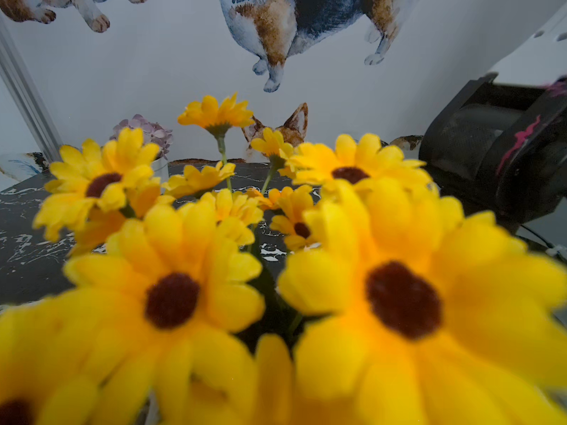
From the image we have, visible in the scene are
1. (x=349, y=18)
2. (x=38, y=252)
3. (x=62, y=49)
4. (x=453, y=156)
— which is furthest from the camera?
(x=62, y=49)

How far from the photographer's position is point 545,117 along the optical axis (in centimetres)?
15.9

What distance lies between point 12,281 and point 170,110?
39.2 centimetres

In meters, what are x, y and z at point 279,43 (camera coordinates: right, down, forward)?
(-0.009, -0.295, 0.437)

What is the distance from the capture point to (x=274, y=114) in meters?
0.504

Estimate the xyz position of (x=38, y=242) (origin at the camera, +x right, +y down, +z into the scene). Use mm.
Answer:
(-332, 38, 297)

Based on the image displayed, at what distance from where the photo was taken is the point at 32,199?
39.2 cm

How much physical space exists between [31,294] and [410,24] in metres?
0.639

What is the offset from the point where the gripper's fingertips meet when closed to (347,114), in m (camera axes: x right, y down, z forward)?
(0.136, -0.237, 0.399)

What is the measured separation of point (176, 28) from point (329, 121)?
1.119ft

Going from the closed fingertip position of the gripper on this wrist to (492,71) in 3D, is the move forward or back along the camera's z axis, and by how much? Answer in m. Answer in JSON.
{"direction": "forward", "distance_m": 0.104}

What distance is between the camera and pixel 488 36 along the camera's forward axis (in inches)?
16.44

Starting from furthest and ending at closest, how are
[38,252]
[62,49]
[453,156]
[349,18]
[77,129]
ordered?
[77,129] > [62,49] > [349,18] > [38,252] > [453,156]

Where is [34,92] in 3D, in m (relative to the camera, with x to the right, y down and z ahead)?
(-0.564, -0.256, 0.491)

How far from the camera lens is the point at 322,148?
9.3cm

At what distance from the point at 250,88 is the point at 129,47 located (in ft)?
0.830

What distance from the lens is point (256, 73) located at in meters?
0.464

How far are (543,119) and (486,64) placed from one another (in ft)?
1.265

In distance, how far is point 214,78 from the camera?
1.549 ft

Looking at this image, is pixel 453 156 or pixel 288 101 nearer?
pixel 453 156

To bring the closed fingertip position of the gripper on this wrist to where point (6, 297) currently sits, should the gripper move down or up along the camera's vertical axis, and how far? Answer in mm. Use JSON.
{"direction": "down", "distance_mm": 35}

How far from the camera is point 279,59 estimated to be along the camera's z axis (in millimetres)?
450

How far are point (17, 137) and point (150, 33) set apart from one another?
0.379m

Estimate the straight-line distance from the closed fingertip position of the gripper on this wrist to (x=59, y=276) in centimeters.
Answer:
29.1

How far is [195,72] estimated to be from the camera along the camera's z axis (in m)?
0.467

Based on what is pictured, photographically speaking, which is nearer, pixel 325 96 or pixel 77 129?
pixel 325 96

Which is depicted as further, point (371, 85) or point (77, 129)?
point (77, 129)
